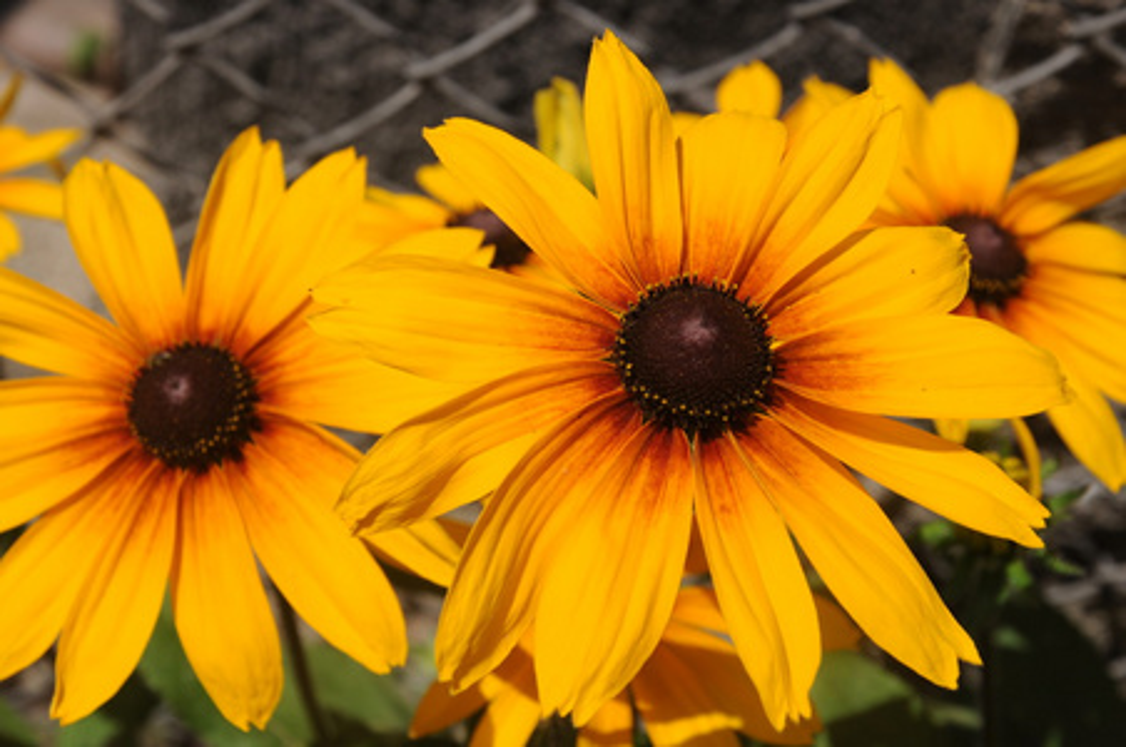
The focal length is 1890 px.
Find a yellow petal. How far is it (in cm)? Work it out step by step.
Location: (459, 319)
Endpoints: (315, 297), (611, 334)
Size in pixels = √((611 - 315)² + (334 - 297)²) = 298 px
Real size ≈ 3.7 cm
Distance = focal length × real size / size in pixels = 1890 × 3.7 / 298 = 23.5 cm
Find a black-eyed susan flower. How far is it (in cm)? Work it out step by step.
Location: (686, 394)
Endpoints: (320, 327), (1059, 394)
Size in pixels = √((1059 - 320)² + (394 - 327)²) = 742 px
Real size ≈ 9.5 cm
Distance = focal length × real size / size in pixels = 1890 × 9.5 / 742 = 24.2 cm
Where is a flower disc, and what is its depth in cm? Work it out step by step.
Location: (696, 357)
Endpoints: (629, 312), (763, 404)
Size in pixels = √((763 - 629)² + (404 - 312)²) = 163 px
Real size ≈ 2.1 cm
Distance = focal length × real size / size in pixels = 1890 × 2.1 / 163 = 24.3 cm
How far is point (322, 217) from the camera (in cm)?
26.7
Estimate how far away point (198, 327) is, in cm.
28.0
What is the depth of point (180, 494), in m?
0.271
